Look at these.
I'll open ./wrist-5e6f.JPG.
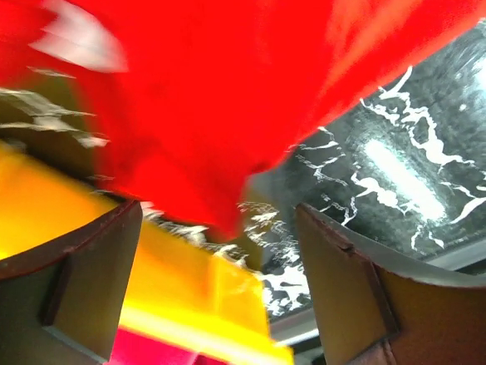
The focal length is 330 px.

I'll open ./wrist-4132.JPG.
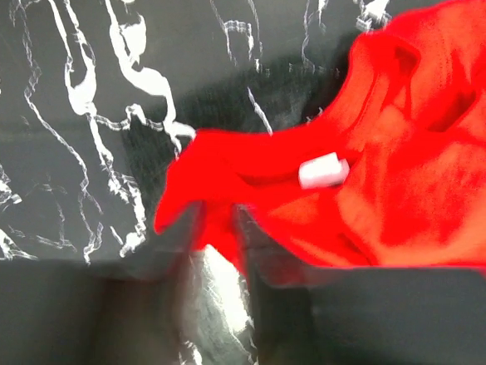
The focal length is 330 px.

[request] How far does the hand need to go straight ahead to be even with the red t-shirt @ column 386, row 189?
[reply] ~1.4 centimeters.
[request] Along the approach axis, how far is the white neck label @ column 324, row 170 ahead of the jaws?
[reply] ~2.6 centimeters.
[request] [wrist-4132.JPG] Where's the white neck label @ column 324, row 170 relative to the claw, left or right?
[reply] Right.
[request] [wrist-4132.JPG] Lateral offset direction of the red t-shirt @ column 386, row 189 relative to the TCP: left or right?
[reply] Right.
